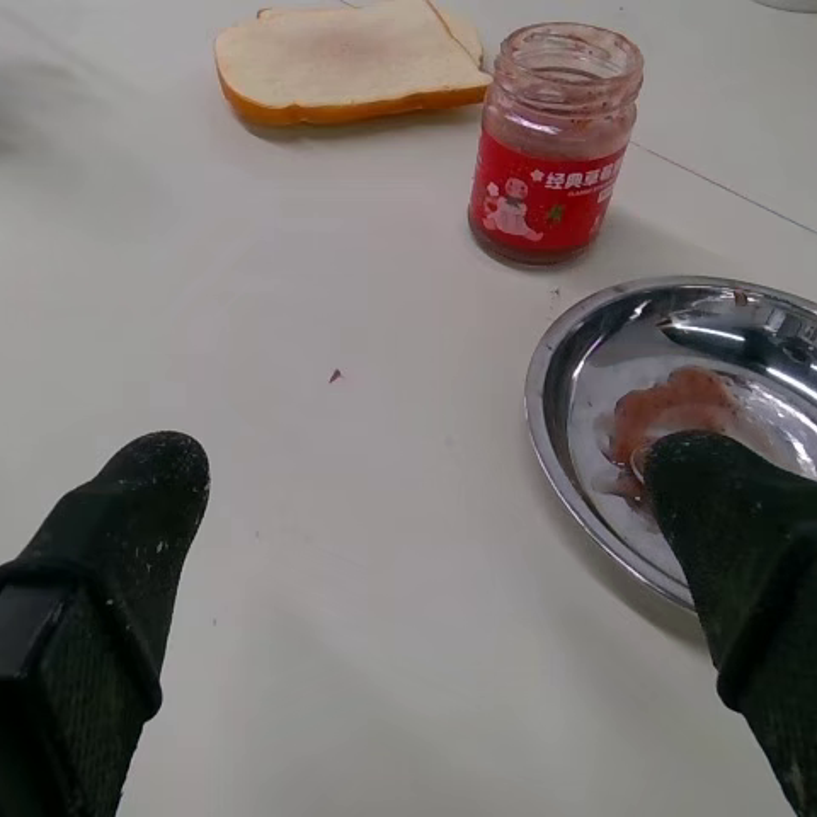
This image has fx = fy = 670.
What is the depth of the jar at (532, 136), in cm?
25.8
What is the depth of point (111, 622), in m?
0.068
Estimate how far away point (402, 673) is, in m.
0.185
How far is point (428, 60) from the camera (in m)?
0.383
